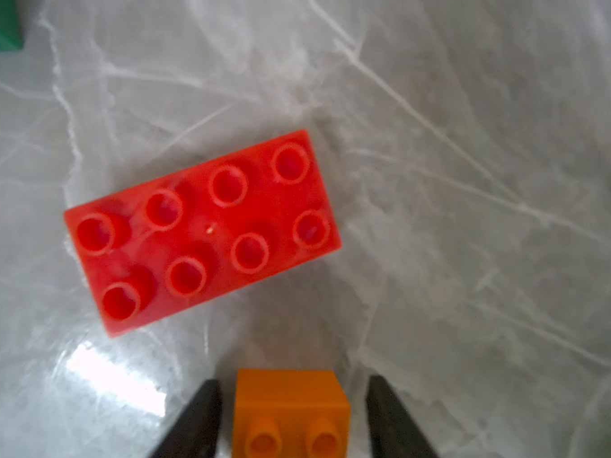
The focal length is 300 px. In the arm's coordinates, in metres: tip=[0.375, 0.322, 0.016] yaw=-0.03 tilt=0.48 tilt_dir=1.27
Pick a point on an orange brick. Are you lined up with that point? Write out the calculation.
Orange brick: pixel (291, 432)
Going straight down, the gripper lands at: (288, 397)
Offset right in the picture ≈ -0.001 m
Offset up in the picture ≈ -0.001 m
Picture right, in the arm's axes = (cos(yaw), sin(yaw)) = (cos(-0.03), sin(-0.03)) = (1.000, -0.030)
Picture up, in the arm's axes = (-sin(yaw), cos(yaw)) = (0.030, 1.000)
Move = offset right × picture right + offset up × picture up = -0.001 × (1.000, -0.030) + (-0.001) × (0.030, 1.000) = (-0.001, -0.001) m
New position = tip + move = (0.375, 0.322) + (-0.001, -0.001) = (0.374, 0.321) m
Distance to move = √((-0.001)² + (-0.001)²) = 0.001 m
Lined up (within 0.02 m)? 0.001 < 0.02, so yes
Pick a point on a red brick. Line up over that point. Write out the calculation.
Red brick: pixel (202, 231)
Going straight down, the gripper lands at: (288, 397)
Offset right in the picture ≈ -0.024 m
Offset up in the picture ≈ 0.049 m
Picture right, in the arm's axes = (cos(yaw), sin(yaw)) = (cos(-0.03), sin(-0.03)) = (1.000, -0.030)
Picture up, in the arm's axes = (-sin(yaw), cos(yaw)) = (0.030, 1.000)
Move = offset right × picture right + offset up × picture up = -0.024 × (1.000, -0.030) + 0.049 × (0.030, 1.000) = (-0.023, 0.050) m
New position = tip + move = (0.375, 0.322) + (-0.023, 0.050) = (0.352, 0.372) m
Distance to move = √((-0.023)² + 0.050²) = 0.055 m
Lined up already (within 0.02 m)? 0.055 ≥ 0.02, so no
